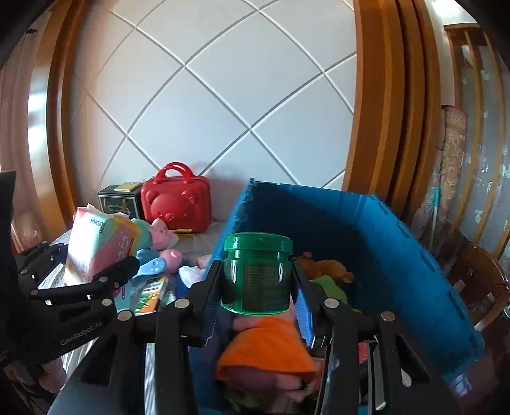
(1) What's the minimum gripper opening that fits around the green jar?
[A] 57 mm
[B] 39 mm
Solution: [B]
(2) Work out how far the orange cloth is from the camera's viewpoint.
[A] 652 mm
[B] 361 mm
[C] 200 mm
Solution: [C]
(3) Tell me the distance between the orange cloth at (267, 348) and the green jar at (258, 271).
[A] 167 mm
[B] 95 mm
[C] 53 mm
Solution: [A]
